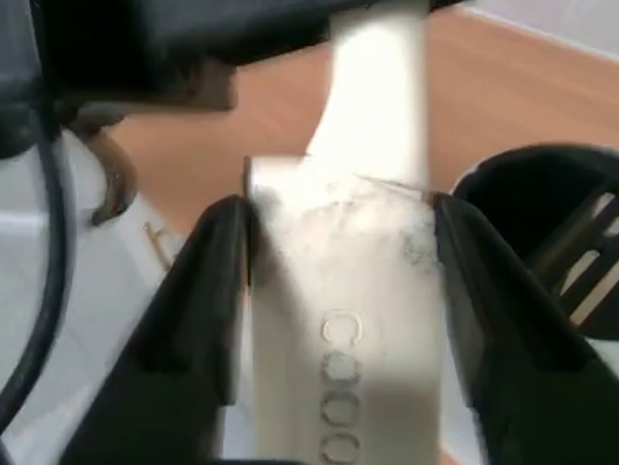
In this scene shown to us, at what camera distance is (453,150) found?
65.4 cm

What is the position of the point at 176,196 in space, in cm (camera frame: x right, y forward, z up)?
(-17.1, 67.5, 4.7)

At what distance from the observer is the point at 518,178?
332mm

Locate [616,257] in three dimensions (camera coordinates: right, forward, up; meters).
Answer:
(0.164, 0.287, -0.013)

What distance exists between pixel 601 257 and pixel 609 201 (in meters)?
0.041

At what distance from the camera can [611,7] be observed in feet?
2.153

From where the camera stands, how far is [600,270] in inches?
11.18

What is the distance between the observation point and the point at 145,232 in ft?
2.071

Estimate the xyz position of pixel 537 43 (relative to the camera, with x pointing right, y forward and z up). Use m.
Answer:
(0.329, 0.766, 0.274)

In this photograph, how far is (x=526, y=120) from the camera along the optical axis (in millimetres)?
686

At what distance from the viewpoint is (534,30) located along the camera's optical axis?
2.442 feet

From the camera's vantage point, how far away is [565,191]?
0.324m

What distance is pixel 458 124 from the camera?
0.687 meters

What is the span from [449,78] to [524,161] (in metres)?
0.475
